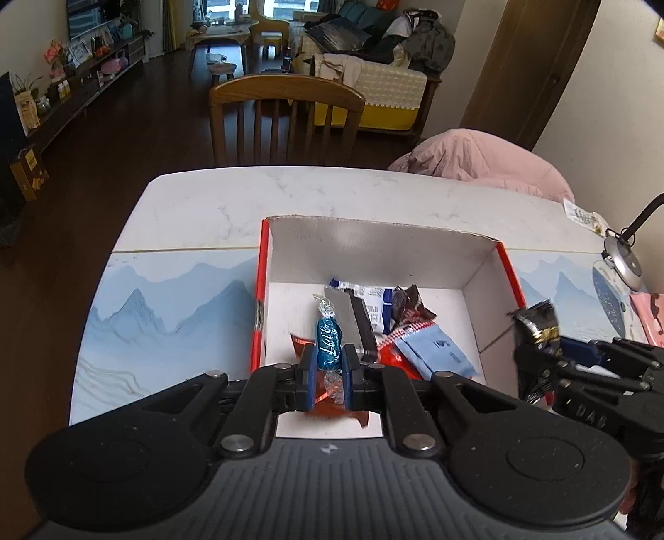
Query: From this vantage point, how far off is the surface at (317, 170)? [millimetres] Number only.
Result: 534
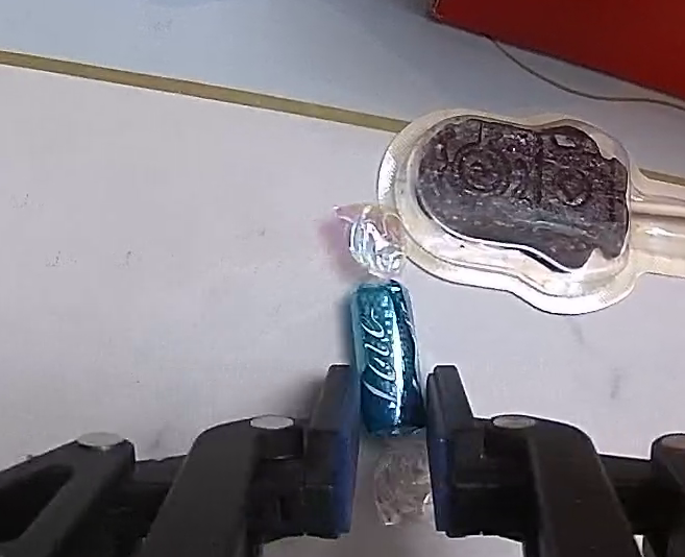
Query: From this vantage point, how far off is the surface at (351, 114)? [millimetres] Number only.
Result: 191
